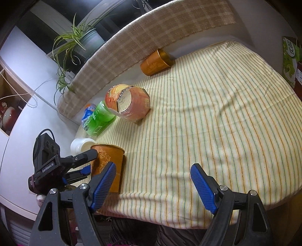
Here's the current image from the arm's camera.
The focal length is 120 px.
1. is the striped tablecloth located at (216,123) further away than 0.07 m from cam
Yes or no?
yes
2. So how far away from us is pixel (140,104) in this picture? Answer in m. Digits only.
0.247
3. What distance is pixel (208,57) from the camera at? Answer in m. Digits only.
0.235
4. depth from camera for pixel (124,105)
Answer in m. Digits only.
0.227
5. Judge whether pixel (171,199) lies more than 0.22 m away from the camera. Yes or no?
no
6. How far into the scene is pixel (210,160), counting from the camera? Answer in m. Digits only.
0.141
